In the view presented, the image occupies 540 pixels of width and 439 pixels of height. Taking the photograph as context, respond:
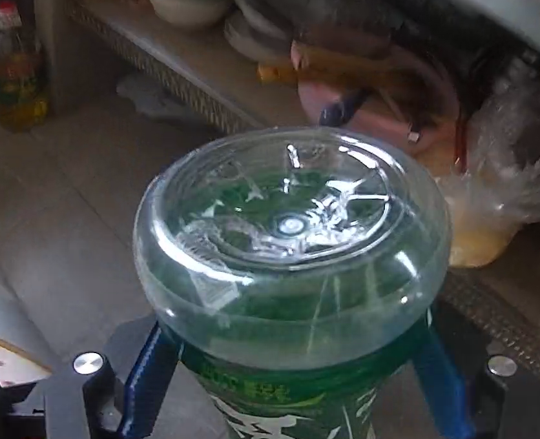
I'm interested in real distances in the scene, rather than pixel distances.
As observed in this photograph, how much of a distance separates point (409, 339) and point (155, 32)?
716 mm

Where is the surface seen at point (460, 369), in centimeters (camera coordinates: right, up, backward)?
(4.3, -3.5, -7.9)

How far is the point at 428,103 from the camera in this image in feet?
1.75

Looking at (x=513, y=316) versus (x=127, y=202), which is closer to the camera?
(x=513, y=316)

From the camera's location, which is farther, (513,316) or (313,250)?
(513,316)

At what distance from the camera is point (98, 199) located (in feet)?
2.77

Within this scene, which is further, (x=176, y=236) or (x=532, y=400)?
(x=176, y=236)

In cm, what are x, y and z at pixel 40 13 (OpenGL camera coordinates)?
(-55.3, 47.2, -73.1)

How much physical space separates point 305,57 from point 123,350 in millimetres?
465

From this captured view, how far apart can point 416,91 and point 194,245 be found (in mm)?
547

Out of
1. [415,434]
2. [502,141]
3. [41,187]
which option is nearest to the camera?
[502,141]

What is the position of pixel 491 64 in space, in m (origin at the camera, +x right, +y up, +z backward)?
(0.425, 0.292, -0.636)

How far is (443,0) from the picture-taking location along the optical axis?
54.9 centimetres

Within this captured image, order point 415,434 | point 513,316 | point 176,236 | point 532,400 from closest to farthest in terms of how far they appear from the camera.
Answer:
point 532,400
point 176,236
point 513,316
point 415,434

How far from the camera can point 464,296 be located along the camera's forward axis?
479 mm

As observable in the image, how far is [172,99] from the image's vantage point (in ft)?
3.36

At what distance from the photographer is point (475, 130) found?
427 millimetres

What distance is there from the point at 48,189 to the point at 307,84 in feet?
2.19

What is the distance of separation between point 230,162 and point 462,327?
79 mm

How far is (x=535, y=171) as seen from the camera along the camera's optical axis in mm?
364

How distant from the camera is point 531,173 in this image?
1.190ft

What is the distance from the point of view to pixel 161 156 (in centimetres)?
96.3

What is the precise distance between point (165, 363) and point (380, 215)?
0.07 m
